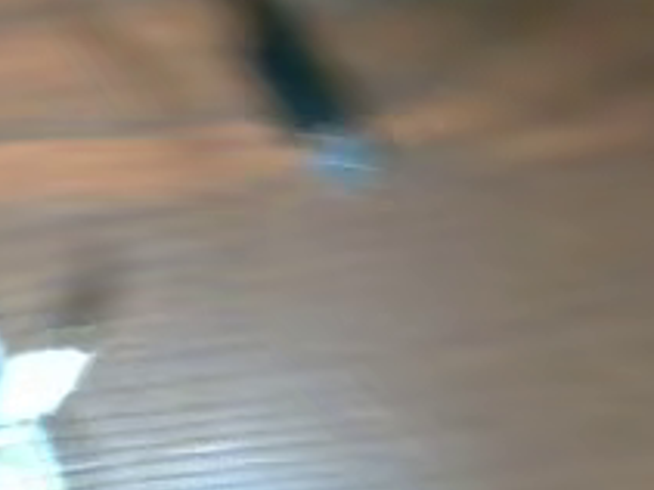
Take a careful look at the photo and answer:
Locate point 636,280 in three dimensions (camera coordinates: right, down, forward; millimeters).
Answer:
(65, 8, 220)

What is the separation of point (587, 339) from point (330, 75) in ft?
0.260

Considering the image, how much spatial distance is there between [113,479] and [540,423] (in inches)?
3.78

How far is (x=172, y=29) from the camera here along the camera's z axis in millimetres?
222

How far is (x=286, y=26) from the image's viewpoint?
0.221 metres

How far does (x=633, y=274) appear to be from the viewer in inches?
8.67

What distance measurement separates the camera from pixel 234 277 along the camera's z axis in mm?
223

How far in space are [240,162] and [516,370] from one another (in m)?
0.075

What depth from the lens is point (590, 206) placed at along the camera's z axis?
0.722 ft

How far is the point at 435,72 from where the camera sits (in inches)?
8.68

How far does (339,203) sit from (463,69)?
39mm

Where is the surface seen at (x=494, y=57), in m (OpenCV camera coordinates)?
(0.035, -0.040, 0.220)

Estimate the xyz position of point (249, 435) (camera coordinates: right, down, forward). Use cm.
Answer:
(-1.8, 4.3, 22.4)

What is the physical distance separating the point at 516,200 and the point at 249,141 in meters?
0.059

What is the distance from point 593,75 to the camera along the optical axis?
0.219 m

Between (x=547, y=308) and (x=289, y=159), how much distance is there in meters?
0.064

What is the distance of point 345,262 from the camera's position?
0.729 ft

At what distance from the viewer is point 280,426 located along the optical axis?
0.224m
